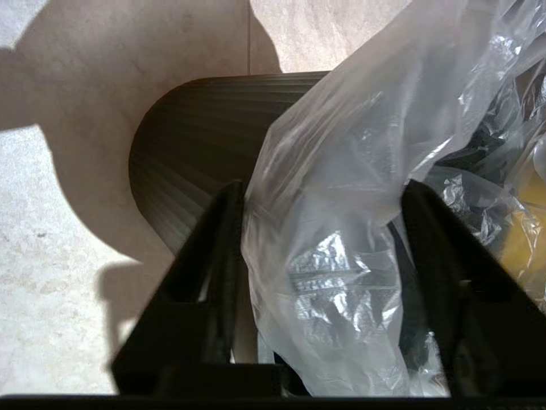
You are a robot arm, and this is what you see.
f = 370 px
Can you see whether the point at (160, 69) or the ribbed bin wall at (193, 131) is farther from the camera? point at (160, 69)
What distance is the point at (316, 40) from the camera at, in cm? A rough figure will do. 48
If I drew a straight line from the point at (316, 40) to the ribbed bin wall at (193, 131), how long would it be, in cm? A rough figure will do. 28
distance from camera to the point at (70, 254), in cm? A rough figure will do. 38
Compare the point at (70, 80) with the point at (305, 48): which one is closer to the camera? point at (70, 80)
